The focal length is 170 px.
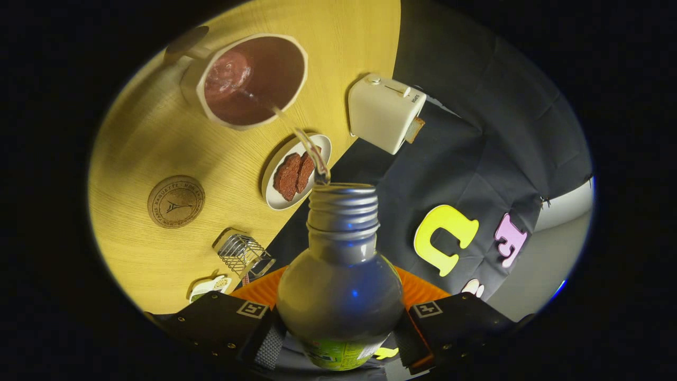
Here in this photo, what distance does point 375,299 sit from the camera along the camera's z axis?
6.6 centimetres

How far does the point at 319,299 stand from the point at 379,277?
31 millimetres

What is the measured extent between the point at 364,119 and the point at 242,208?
1.233 feet

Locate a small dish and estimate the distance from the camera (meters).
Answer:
(210, 287), 0.284 meters

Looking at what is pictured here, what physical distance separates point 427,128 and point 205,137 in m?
0.877

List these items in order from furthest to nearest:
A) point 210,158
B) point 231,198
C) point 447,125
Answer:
point 447,125 → point 231,198 → point 210,158

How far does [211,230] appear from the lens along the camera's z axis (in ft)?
0.804

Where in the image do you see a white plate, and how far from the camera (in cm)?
(281, 204), 38.4 cm

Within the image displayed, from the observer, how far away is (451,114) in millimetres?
736

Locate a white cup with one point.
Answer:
(248, 79)

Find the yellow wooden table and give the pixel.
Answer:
(148, 137)

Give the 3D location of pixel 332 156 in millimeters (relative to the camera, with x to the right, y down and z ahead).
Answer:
(-29, -144, 516)

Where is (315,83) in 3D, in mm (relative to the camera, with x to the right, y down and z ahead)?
(-48, -236, 246)

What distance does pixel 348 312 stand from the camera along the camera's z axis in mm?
60

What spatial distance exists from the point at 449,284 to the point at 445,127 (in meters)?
0.909

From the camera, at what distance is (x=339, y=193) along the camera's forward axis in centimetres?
7.3

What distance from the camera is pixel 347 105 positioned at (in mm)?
388

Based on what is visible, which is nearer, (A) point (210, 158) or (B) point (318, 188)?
(B) point (318, 188)

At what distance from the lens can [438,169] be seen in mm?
690

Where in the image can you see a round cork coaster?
[175,201]

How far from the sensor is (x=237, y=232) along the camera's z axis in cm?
30.5

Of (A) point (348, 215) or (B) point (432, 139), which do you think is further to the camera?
(B) point (432, 139)

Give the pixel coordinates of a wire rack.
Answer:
(240, 254)
